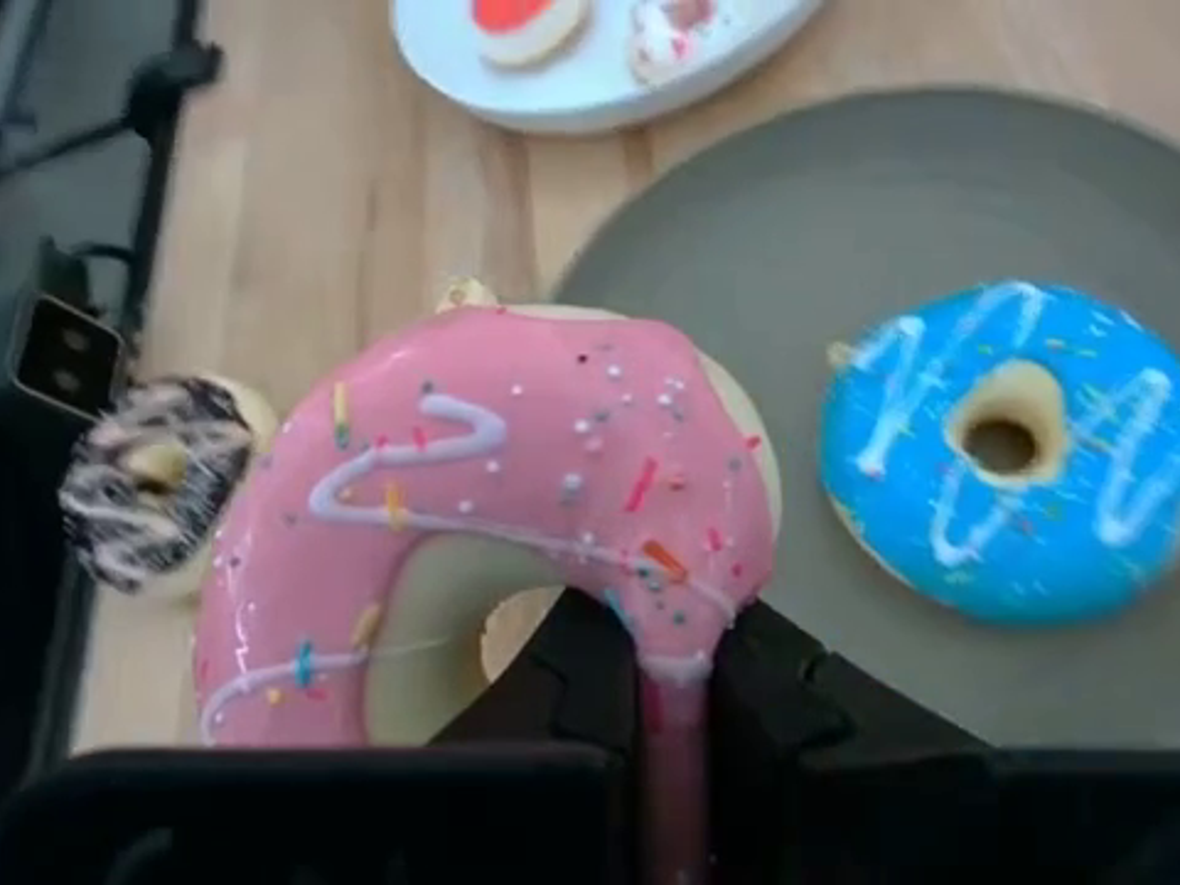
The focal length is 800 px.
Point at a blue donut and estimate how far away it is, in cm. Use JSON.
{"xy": [1033, 551], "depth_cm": 17.2}
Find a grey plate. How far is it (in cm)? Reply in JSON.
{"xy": [900, 195], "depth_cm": 24.1}
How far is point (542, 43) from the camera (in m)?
0.310
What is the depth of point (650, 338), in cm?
9.0
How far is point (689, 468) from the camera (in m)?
0.083
